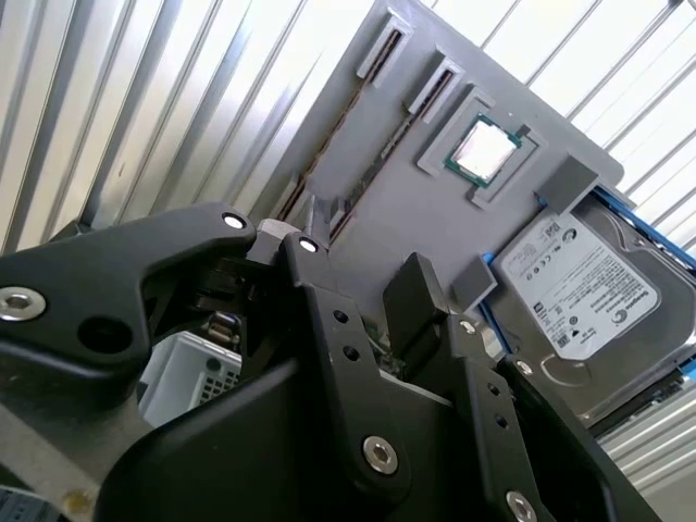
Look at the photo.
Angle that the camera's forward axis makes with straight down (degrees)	31 degrees
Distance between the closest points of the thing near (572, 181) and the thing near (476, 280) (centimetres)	5.7cm
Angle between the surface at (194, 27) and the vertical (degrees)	90 degrees
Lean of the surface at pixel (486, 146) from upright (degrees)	87 degrees
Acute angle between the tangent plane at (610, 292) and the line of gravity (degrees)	7 degrees
